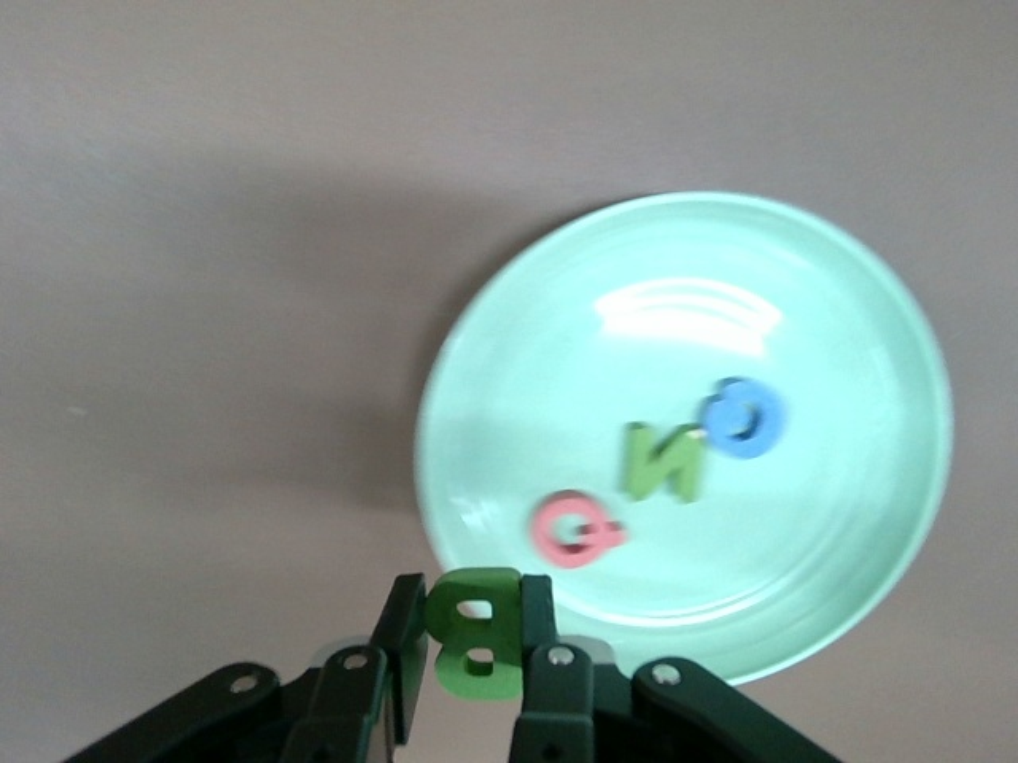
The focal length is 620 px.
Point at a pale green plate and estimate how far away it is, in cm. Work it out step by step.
Location: (613, 326)
Endpoints: (474, 301), (914, 555)
Apparent size = √((914 − 474)² + (555 − 301)²) = 508 px
Actual size ≈ 19.6 cm
Distance from the camera = focal length × actual size ÷ apparent size = 620 × 19.6 ÷ 508 = 23.9 cm
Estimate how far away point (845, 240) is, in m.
0.220
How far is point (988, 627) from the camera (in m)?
0.272
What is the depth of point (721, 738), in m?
0.092
